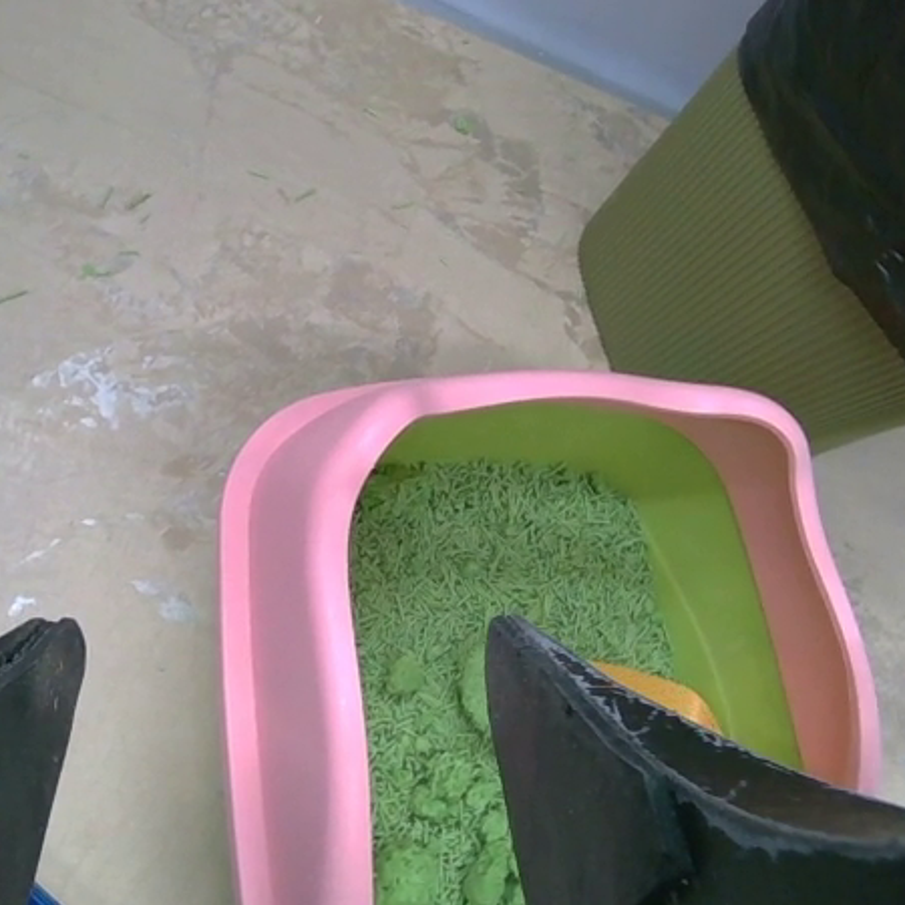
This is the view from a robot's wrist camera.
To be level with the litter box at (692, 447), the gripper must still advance 21.6 cm.
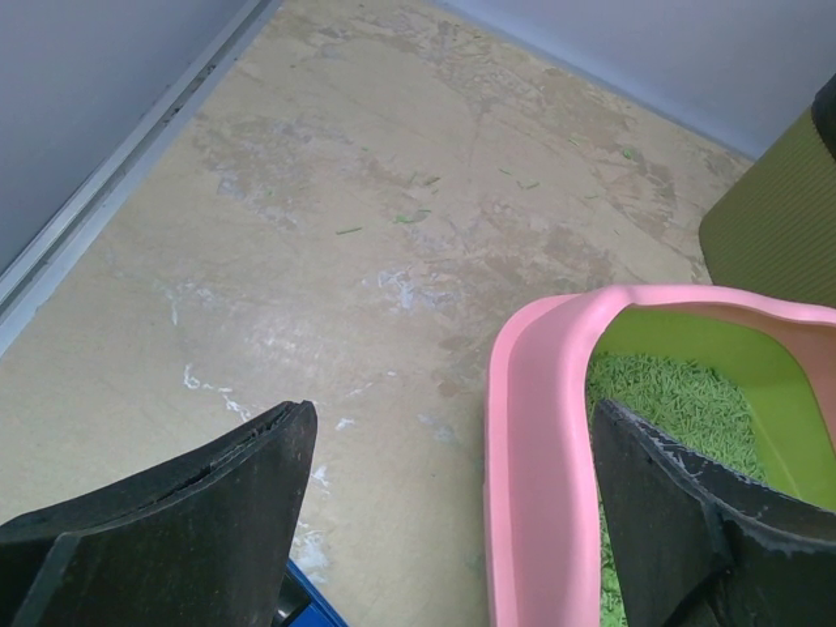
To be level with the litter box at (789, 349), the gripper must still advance 18.3 cm.
